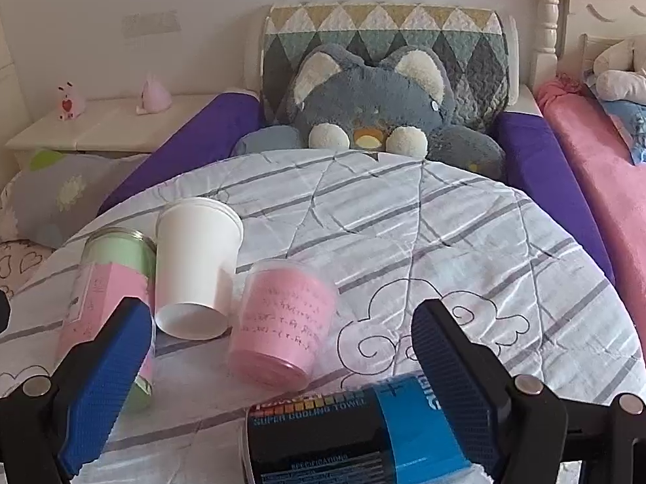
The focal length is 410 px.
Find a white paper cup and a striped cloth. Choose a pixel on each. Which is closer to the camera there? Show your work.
White paper cup: pixel (197, 230), depth ≈ 29.8 cm
Striped cloth: pixel (401, 230), depth ≈ 35.8 cm
Depths: 29.8 < 35.8
Closer: white paper cup
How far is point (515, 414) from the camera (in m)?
0.066
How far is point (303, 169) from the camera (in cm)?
46.2
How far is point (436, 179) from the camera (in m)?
0.417
